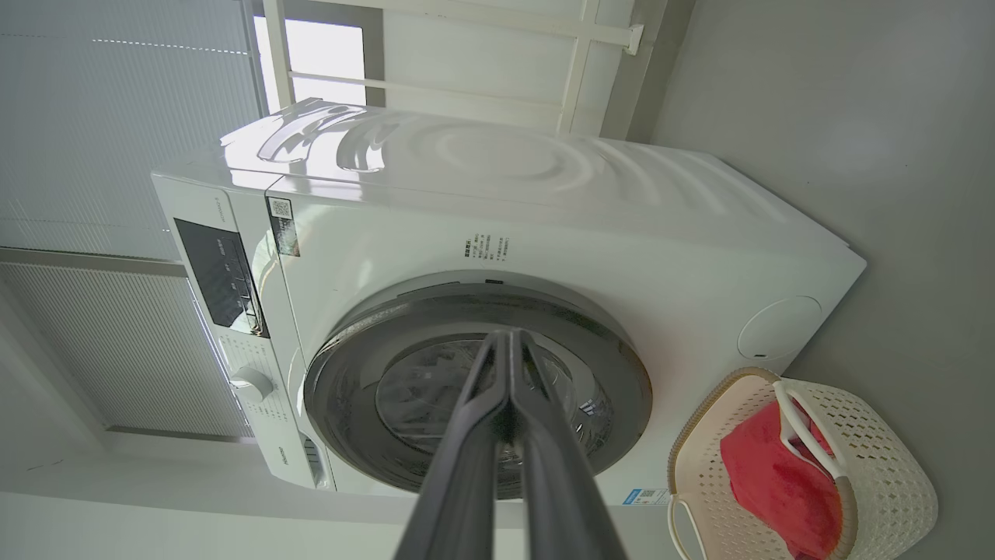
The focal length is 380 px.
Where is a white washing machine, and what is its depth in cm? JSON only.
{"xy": [389, 232], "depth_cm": 39.5}
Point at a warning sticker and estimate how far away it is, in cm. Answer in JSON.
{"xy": [281, 211], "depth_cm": 38.6}
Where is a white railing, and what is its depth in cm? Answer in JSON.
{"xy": [588, 32], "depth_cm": 97.9}
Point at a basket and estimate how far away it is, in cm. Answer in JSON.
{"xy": [875, 471], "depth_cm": 31.4}
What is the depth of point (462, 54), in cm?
105.0
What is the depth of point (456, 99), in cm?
111.7
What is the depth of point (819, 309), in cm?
44.8
